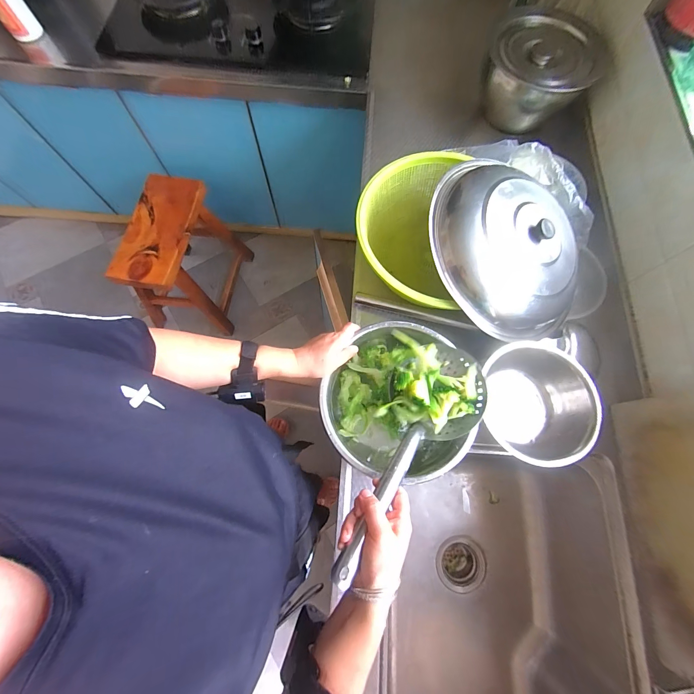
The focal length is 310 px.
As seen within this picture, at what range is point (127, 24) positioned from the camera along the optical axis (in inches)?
36.86

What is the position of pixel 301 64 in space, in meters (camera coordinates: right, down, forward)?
(-0.125, -0.787, 0.875)

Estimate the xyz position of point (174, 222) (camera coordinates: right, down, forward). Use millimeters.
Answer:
(-566, -406, 1029)

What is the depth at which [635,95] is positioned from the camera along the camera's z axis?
634 millimetres

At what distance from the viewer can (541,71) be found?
701 millimetres

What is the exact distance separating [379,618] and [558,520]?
554 millimetres

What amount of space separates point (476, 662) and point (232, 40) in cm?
162.7

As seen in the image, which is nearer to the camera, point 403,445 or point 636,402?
point 403,445

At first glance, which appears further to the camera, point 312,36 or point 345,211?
point 345,211

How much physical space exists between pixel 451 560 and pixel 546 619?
198mm

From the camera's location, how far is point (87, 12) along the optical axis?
3.357 feet

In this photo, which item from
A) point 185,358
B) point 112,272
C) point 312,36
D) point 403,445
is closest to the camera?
point 185,358

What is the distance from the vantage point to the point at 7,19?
2.788ft

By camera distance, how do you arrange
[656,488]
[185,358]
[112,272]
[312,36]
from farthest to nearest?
[112,272] → [312,36] → [656,488] → [185,358]

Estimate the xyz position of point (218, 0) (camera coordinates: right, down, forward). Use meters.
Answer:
(-0.388, -1.050, 0.952)

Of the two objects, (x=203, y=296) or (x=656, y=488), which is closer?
(x=656, y=488)

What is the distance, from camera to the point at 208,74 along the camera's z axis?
0.871 m

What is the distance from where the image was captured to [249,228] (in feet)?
5.024

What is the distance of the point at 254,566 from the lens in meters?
0.237

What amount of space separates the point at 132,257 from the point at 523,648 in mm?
1451

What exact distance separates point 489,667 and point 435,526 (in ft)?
0.879

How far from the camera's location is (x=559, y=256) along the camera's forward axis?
54.4cm

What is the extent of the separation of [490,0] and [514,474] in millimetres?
1266
